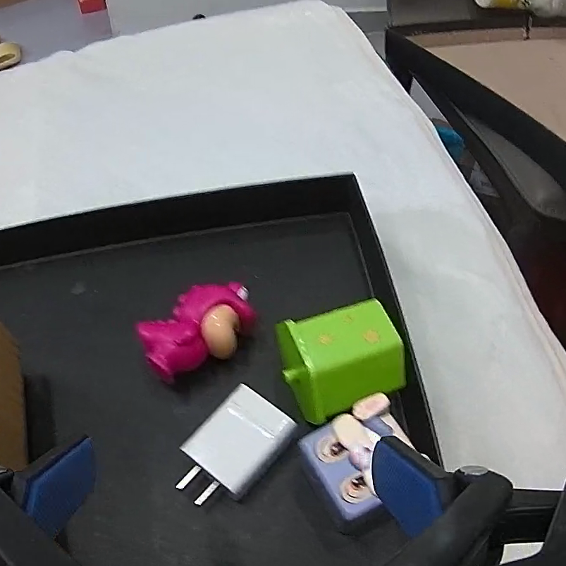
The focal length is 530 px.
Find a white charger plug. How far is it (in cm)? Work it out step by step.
Location: (236, 450)
Endpoints: (201, 426), (260, 476)
Apparent size = √((260 − 201)² + (476 − 426)²) = 77 px
Real size ≈ 3.5 cm
Depth = focal length × real size ÷ apparent size = 530 × 3.5 ÷ 77 = 24.1 cm
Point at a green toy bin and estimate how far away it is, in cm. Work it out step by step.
Location: (342, 359)
Endpoints: (284, 377), (403, 346)
Apparent size = √((403 − 284)² + (377 − 346)²) = 123 px
Real size ≈ 5.5 cm
Depth = focal length × real size ÷ apparent size = 530 × 5.5 ÷ 123 = 23.7 cm
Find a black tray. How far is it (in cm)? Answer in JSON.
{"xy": [162, 274], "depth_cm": 31.1}
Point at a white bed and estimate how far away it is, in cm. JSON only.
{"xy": [113, 133], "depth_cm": 42.9}
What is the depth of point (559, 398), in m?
0.228
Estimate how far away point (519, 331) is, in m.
0.253
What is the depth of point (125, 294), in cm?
30.6
